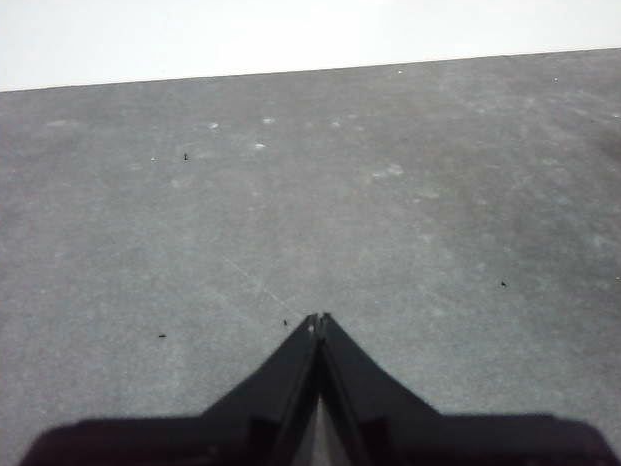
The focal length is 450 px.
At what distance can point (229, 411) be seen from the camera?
0.08 metres

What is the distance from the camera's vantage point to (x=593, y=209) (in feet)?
1.19

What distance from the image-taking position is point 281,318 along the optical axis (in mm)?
277

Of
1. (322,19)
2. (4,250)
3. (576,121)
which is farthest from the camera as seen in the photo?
(322,19)

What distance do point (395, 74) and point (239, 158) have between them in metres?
0.34

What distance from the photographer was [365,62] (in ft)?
2.37

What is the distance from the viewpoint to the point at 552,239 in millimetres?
333

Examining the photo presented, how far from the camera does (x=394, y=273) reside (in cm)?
30.7

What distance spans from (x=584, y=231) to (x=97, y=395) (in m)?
0.34

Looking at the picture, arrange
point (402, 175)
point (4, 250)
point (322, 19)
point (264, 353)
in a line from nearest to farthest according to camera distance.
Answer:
1. point (264, 353)
2. point (4, 250)
3. point (402, 175)
4. point (322, 19)

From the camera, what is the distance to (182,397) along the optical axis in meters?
0.23

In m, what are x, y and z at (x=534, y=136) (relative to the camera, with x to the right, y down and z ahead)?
(0.238, -0.103, 0.481)

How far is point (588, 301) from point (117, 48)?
0.66m

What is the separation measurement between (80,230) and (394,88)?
44.5 cm

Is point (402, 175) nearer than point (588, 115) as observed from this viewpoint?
Yes

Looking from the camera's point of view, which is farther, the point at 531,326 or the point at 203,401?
the point at 531,326

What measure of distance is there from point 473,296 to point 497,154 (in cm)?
21.9

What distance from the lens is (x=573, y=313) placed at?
27.2 centimetres

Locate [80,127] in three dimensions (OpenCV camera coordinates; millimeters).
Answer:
(-269, -124, 541)

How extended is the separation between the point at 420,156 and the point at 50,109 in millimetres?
470

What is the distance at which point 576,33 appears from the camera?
2.446 ft

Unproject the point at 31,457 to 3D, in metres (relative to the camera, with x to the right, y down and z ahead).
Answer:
(-0.032, 0.026, 0.053)

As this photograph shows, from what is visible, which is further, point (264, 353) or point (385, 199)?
point (385, 199)
